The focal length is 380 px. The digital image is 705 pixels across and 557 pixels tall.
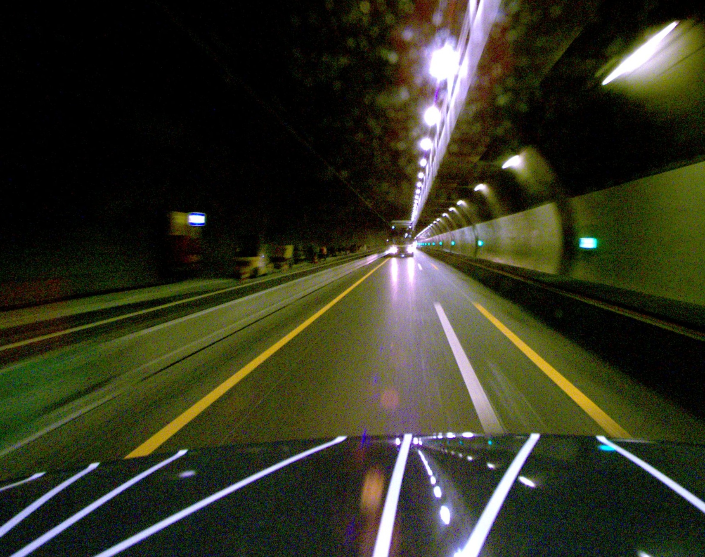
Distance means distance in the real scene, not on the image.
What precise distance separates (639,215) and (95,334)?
42.5 ft

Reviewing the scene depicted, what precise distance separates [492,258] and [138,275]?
21396 mm

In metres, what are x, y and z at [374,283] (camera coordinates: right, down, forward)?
(1.04, 0.18, 15.80)

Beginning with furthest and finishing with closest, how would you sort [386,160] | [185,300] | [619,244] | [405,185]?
[405,185] → [386,160] → [185,300] → [619,244]

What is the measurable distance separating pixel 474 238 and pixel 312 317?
1142 inches

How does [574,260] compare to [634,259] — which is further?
[574,260]

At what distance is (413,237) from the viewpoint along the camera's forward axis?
1676 inches

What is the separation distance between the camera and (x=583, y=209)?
1182 centimetres

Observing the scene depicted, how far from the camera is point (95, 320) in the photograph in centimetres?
1020

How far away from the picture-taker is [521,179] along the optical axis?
15.8m

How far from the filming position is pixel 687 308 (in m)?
7.16

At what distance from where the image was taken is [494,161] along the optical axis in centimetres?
1691

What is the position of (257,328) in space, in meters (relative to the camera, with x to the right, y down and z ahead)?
(-1.84, 0.98, 8.07)

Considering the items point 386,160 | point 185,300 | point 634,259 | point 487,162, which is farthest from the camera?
point 386,160

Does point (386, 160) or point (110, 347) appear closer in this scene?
point (110, 347)

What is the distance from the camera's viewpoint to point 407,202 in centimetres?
5716

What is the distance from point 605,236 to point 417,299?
638 cm

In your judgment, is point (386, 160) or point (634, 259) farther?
point (386, 160)

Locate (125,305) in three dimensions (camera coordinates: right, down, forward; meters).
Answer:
(-6.64, 0.75, 12.53)

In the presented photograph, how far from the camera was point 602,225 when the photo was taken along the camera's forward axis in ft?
35.7

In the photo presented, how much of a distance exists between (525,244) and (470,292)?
31.9 feet

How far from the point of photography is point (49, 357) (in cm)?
692

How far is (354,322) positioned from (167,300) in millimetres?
7753
